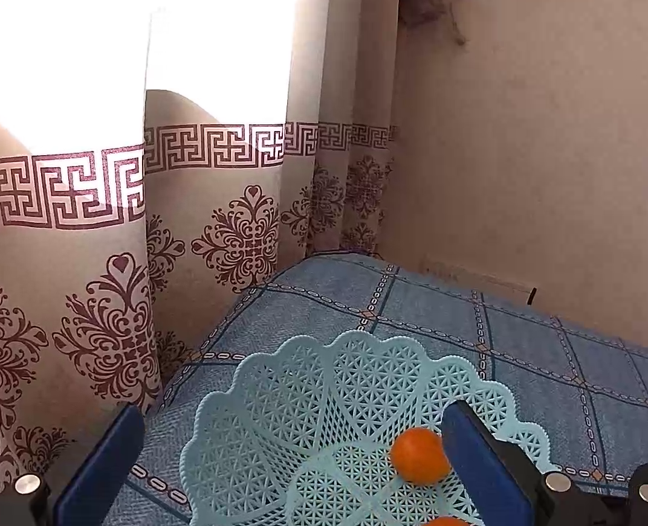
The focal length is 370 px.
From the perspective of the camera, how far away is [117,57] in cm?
17.6

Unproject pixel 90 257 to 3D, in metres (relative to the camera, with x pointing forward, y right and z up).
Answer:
(0.205, -0.148, 0.007)

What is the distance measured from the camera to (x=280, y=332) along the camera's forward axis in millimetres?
336

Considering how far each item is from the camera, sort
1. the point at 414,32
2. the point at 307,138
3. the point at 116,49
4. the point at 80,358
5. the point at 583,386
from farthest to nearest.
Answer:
the point at 414,32 > the point at 307,138 > the point at 583,386 > the point at 80,358 > the point at 116,49

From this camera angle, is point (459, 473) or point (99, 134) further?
point (99, 134)

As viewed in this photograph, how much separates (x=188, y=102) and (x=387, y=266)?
34.4cm

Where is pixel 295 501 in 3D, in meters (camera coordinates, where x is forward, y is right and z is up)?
(0.188, -0.014, -0.141)

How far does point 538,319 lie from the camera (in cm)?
45.2

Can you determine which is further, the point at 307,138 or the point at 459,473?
the point at 307,138

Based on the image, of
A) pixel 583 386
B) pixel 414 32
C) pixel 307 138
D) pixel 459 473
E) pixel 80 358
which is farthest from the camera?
pixel 414 32

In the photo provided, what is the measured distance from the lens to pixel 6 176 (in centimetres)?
17.5

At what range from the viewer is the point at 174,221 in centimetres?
40.1

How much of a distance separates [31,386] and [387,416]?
0.999 ft

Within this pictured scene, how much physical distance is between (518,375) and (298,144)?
414 millimetres

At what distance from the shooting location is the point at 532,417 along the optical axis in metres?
0.27

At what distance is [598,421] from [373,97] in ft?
2.38

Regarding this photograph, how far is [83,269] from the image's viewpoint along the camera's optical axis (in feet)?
0.68

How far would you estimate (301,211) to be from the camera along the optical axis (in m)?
0.57

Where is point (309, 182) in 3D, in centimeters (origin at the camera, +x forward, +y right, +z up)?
(56.0, -2.0, 12.4)

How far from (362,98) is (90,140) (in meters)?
0.67

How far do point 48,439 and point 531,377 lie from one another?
491 mm

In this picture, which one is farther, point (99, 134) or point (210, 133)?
point (210, 133)

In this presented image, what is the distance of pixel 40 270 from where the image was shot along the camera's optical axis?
0.665 feet
